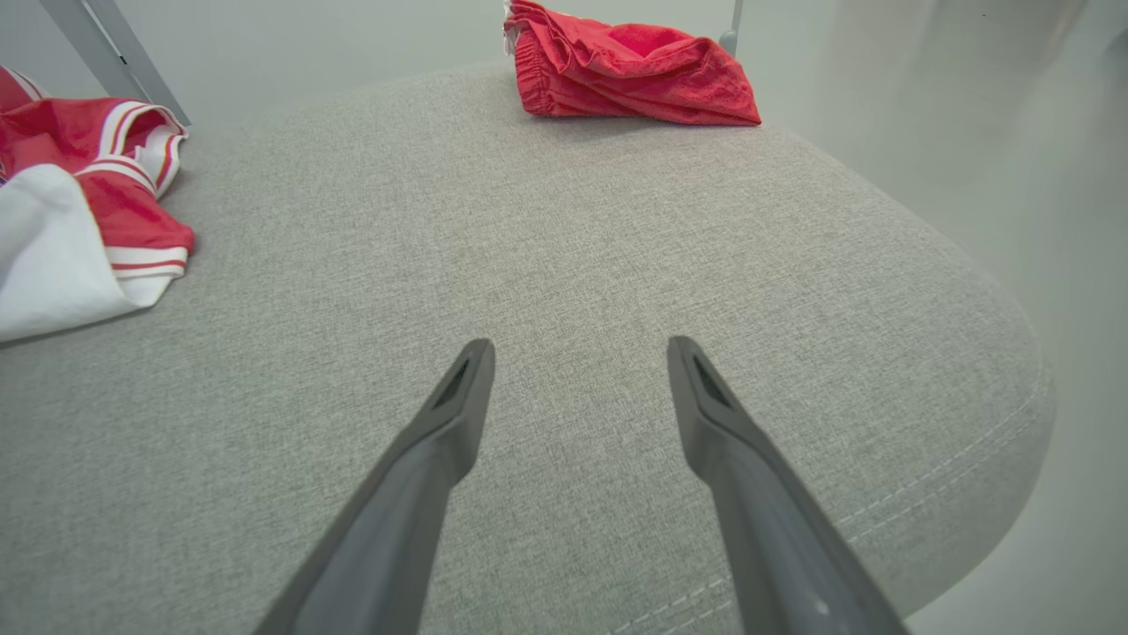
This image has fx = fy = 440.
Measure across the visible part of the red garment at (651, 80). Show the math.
Real span ≈ 16.6 cm
Endpoints: (514, 54), (754, 100)
Span in the image = √((754 - 514)² + (100 - 54)²) = 244 px
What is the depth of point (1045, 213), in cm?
54.4
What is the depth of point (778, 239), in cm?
22.1
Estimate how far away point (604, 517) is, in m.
0.145
